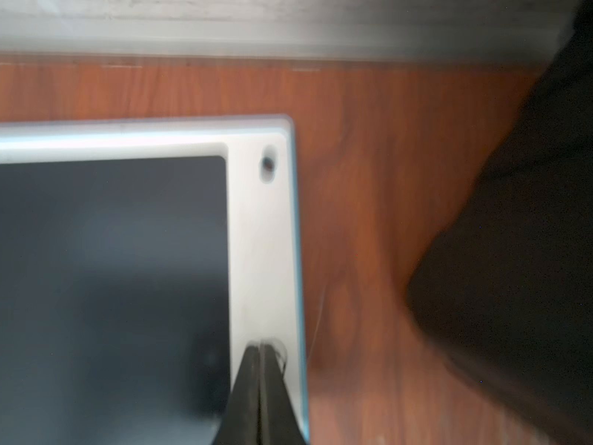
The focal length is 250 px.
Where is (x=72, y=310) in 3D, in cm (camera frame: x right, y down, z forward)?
(-9.1, 3.3, 9.1)

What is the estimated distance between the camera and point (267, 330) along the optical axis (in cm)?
10.1

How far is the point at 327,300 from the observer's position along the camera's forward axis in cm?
10.8

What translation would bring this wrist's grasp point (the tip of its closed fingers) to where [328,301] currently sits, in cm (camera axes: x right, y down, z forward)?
(2.4, -1.9, 1.3)

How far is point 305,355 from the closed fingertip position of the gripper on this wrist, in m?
0.02

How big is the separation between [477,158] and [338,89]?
6.9cm

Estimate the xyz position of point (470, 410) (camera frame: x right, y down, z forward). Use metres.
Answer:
(0.070, 0.071, 0.112)

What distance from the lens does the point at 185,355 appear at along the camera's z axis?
0.315 ft

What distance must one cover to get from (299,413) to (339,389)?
19mm

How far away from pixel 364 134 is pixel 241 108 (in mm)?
58

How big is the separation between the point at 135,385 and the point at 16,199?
89mm

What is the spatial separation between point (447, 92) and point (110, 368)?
18.5 cm

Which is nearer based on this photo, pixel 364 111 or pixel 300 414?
pixel 300 414

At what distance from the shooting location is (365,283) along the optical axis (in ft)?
0.36

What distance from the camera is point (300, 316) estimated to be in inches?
4.10

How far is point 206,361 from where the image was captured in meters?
0.10

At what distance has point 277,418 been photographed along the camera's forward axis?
0.202 feet

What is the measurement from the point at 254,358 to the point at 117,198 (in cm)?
8.3

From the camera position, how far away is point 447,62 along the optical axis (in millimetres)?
128

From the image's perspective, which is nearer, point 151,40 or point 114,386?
point 114,386

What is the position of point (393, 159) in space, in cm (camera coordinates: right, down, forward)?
(4.3, -2.7, 11.9)

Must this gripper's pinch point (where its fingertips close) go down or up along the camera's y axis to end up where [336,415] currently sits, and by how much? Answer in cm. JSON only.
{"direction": "down", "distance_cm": 2.3}

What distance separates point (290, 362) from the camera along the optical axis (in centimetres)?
10.1

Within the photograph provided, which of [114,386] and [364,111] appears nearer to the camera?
[114,386]

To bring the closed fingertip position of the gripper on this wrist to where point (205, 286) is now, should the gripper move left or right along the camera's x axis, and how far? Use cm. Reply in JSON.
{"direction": "left", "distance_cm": 2.7}
